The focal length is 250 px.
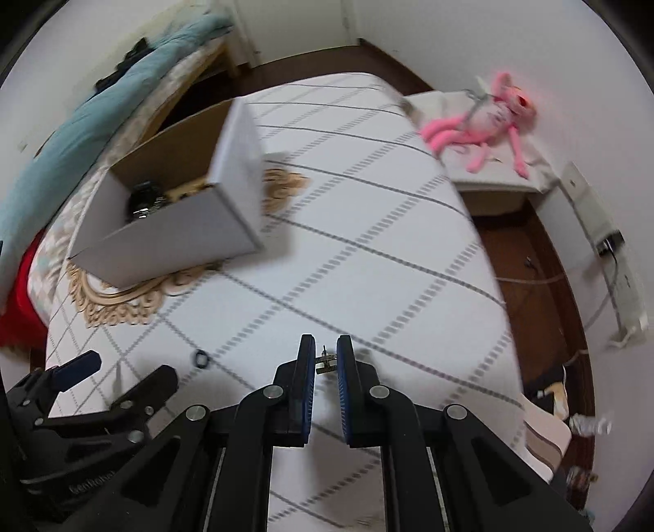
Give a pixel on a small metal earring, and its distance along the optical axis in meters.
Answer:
(325,362), 0.130 meters

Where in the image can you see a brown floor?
(544, 290)

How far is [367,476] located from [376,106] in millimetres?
337

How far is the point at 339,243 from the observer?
0.565ft

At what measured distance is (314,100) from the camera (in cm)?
26.3

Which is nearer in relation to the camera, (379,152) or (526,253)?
(379,152)

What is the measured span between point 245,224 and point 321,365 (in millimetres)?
97

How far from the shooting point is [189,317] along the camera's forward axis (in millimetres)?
169

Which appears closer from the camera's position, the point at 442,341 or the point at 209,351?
the point at 442,341

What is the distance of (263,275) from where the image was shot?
0.566ft

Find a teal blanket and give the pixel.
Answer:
(82, 123)

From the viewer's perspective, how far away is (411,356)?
0.443ft

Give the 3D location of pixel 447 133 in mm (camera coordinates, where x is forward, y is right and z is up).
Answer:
(512, 313, 369)

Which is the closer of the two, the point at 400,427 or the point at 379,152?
the point at 400,427

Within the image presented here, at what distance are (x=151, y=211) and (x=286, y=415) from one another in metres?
0.263

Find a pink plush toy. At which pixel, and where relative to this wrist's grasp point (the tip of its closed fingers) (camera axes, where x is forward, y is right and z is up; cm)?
(487, 119), offset (33.2, 42.3, 45.3)

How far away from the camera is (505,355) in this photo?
0.397 feet

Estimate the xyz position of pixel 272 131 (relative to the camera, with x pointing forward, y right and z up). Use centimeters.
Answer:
(24.6, -6.0, 16.4)

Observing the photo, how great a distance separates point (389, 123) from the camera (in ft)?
0.720

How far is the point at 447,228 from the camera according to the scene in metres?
0.162

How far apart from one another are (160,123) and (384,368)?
101.9 cm
